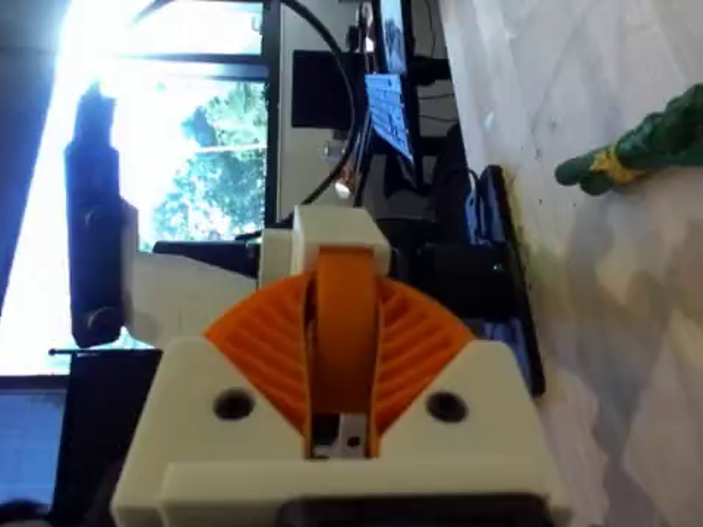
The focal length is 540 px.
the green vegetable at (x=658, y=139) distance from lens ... 9.2 inches.
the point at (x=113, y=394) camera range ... 68.1 inches.
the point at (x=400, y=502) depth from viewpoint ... 3.3 inches.
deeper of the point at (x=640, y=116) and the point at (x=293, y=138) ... The point at (x=293, y=138).
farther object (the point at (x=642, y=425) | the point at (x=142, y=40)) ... The point at (x=142, y=40).
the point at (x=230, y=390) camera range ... 4.4 inches.
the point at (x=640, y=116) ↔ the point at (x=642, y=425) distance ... 6.3 inches.
